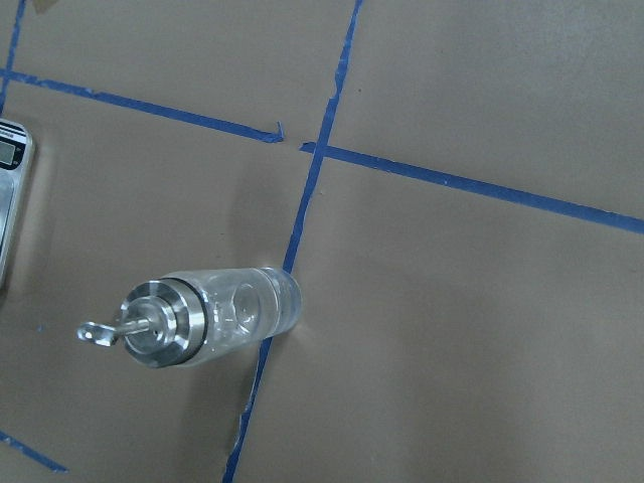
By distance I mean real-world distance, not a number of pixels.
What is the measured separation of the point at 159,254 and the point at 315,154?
187 millimetres

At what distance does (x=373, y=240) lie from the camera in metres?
0.40

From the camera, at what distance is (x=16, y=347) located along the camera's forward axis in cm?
51.9

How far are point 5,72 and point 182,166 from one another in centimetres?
26.5

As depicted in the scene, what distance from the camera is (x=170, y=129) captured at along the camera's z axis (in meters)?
0.46

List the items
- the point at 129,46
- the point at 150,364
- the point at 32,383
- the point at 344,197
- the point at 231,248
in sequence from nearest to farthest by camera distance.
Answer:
the point at 150,364
the point at 344,197
the point at 231,248
the point at 129,46
the point at 32,383

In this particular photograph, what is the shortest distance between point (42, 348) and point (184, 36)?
1.198 ft

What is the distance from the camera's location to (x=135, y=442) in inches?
18.50

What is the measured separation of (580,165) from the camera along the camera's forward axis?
0.35 metres

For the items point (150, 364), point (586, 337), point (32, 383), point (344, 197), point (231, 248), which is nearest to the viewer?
point (150, 364)

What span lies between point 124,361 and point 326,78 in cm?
34.4

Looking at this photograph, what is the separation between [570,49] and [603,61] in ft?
0.08

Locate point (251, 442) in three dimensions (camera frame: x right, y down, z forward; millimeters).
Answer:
(-67, 188, 432)

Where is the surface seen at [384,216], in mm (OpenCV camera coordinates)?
(53, -20, 397)

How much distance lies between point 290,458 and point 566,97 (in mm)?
381

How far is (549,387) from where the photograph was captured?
1.173 feet

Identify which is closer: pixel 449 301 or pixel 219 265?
pixel 449 301

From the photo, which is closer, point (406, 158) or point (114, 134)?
point (406, 158)

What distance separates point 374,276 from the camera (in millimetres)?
399

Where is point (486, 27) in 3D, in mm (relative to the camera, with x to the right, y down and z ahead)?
(131, -171, 374)

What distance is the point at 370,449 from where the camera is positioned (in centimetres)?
39.8

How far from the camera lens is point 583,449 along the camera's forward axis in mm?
350
